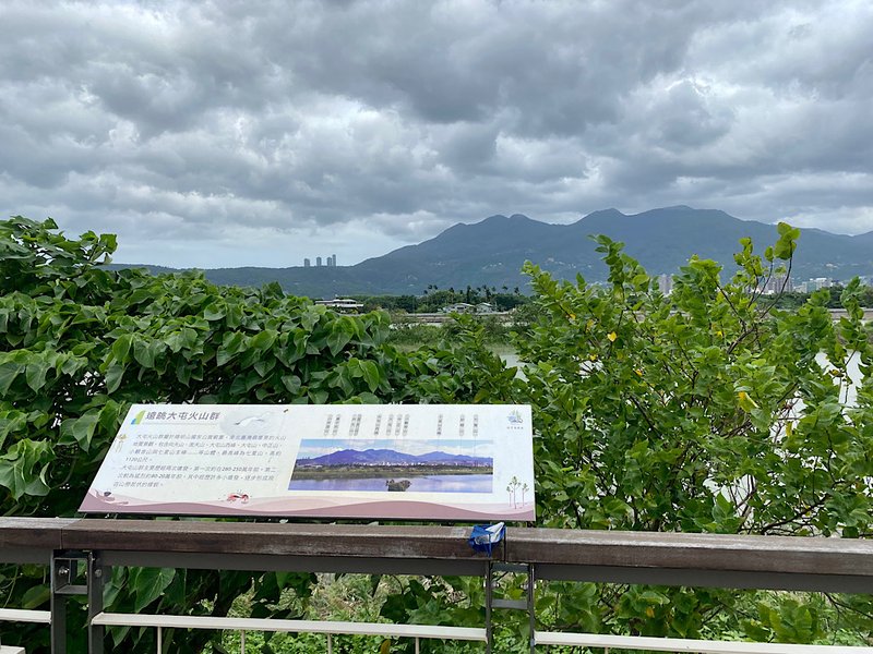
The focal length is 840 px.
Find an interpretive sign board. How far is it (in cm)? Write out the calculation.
Position in the image: (322, 460)
Edge pixels: (103, 463), (531, 460)
Size in the image = sqrt((531 - 103)**2 + (463 - 460)**2) = 428 px
Actual size ~ 109.5 cm
Distance = focal length * actual size / size in the image = 840 * 109.5 / 428 = 214.9 cm
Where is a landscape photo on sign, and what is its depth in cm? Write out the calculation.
Position in the image: (393, 464)
Edge pixels: (295, 464), (491, 464)
Size in the image = 491 - 295 = 196 px
Actual size ~ 49.5 cm
Distance = focal length * actual size / size in the image = 840 * 49.5 / 196 = 212.1 cm
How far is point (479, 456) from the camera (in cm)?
211.2
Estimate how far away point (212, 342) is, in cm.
292.1
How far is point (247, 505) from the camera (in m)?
2.064
